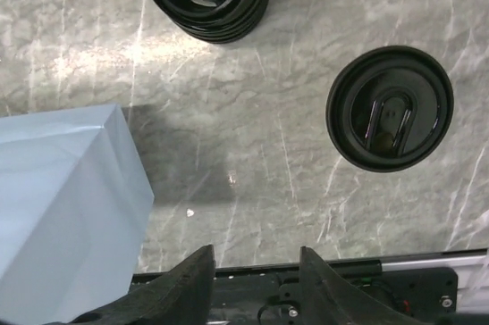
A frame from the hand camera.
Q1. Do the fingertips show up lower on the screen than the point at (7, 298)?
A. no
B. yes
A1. A

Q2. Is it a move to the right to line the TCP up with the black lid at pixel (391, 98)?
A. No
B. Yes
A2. B

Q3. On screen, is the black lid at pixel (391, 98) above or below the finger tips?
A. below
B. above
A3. B

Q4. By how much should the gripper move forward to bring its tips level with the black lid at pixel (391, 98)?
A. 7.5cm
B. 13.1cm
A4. B

